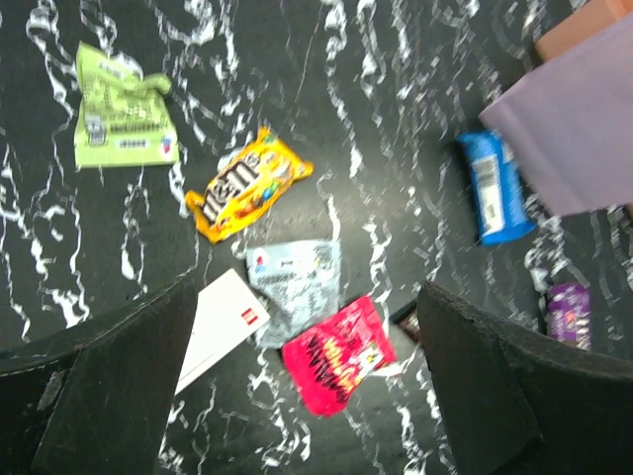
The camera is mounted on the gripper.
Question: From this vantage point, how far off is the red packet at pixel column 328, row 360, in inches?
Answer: approx. 14.2 in

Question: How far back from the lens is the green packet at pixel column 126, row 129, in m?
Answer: approx. 0.344 m

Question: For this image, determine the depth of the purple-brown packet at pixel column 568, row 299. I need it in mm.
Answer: approx. 423 mm

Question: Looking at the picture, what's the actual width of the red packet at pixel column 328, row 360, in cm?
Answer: approx. 6.8 cm

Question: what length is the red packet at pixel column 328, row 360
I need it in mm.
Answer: approx. 100 mm

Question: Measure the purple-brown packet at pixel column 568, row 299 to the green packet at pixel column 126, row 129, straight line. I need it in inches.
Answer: approx. 19.1 in

